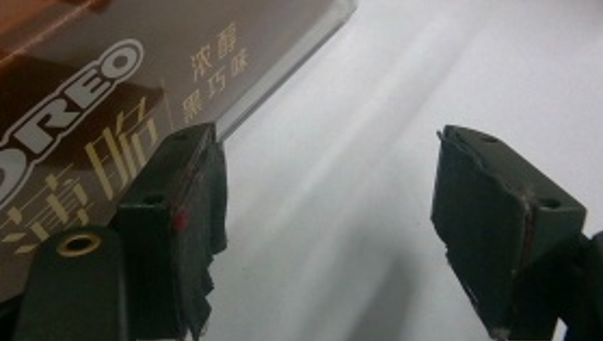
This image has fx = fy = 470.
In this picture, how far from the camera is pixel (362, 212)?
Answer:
Approximately 12.3 cm
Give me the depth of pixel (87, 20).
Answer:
Approximately 7.1 cm
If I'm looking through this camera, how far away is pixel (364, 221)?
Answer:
Approximately 12.2 cm
